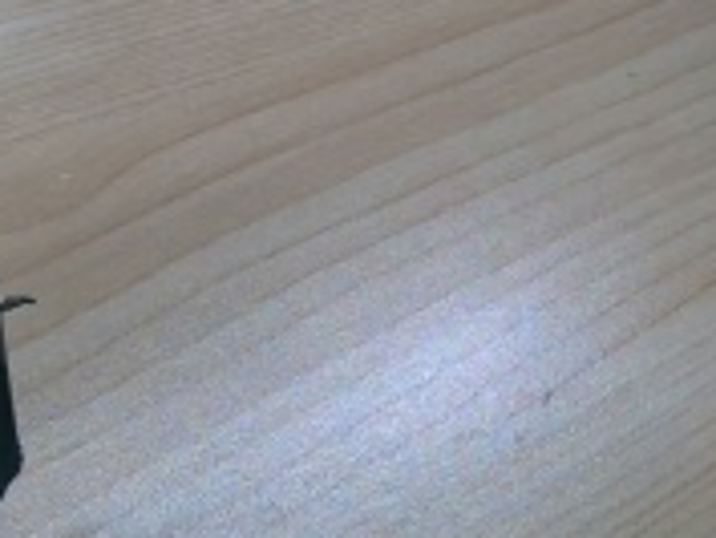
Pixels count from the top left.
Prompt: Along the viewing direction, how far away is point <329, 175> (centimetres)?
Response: About 16.7 centimetres from the camera.

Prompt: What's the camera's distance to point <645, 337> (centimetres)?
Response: Close to 15.7 centimetres.

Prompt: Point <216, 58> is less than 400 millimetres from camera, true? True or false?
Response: true

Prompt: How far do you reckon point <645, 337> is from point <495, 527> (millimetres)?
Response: I get 47 millimetres.

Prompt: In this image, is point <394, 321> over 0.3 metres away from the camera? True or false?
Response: false

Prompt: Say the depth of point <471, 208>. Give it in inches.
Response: Its depth is about 6.6 inches.

